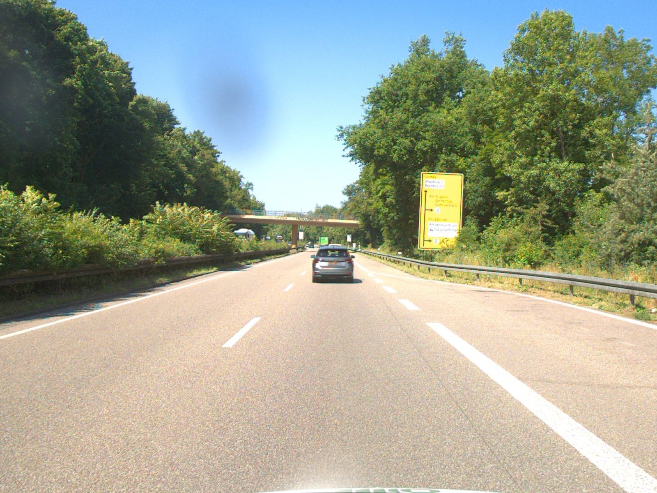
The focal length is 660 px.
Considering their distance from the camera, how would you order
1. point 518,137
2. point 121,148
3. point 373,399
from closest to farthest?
1. point 373,399
2. point 518,137
3. point 121,148

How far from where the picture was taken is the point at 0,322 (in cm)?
1250

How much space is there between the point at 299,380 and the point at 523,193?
32009 mm

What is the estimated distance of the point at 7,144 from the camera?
51585 mm

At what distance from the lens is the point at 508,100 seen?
129ft

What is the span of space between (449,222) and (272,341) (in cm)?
3777

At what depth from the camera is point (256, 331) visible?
11696 millimetres

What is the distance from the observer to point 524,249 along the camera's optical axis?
1110 inches

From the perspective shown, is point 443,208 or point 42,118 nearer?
point 443,208

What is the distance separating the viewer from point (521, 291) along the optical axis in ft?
75.4

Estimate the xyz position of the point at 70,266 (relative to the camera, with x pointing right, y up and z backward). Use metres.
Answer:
(-6.22, -0.46, -16.20)

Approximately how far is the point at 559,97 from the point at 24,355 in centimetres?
3439

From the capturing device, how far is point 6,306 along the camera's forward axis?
44.9ft

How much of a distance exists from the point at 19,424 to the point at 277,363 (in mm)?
3561

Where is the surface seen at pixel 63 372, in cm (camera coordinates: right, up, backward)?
(-313, -141, -796)

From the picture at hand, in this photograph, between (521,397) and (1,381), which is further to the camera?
(1,381)

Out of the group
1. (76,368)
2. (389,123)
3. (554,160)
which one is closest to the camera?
(76,368)

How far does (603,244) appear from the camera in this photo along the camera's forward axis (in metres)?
22.1

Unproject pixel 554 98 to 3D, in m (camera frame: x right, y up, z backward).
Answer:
(13.47, 8.40, -39.06)

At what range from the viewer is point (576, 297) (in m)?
19.7

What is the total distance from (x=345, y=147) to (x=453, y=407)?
160ft

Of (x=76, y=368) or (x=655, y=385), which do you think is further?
(x=76, y=368)

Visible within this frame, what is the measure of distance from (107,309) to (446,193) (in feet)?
115
